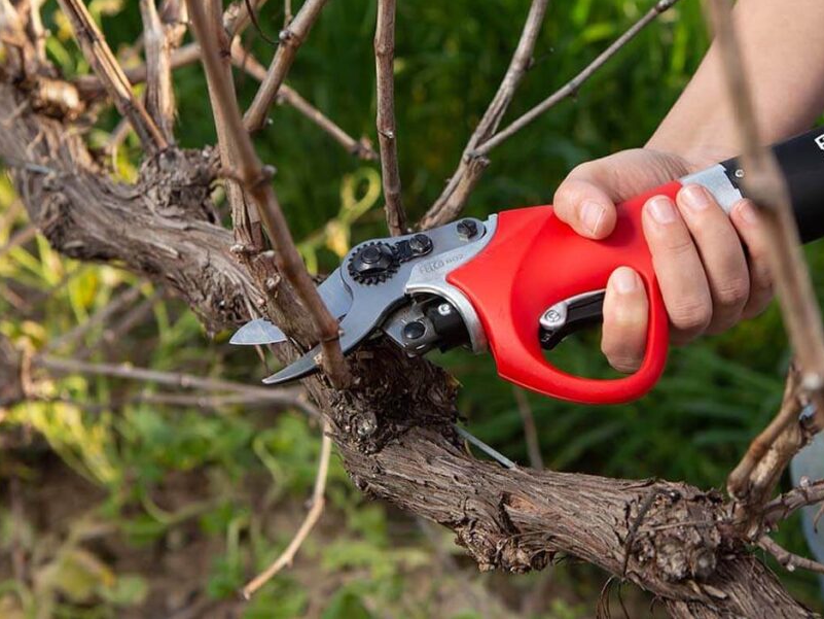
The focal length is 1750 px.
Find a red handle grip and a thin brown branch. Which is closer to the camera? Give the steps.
Red handle grip: at (551, 278), depth ≈ 62.0 cm
Thin brown branch: at (178, 381), depth ≈ 83.9 cm
Depths: 62.0 < 83.9
Closer to the camera: red handle grip
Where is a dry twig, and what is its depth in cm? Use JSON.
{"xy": [567, 91], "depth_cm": 68.6}
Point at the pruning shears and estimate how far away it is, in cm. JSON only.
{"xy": [569, 270], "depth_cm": 62.2}
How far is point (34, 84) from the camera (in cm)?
76.8
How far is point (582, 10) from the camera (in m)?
1.145
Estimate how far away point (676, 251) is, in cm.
61.8
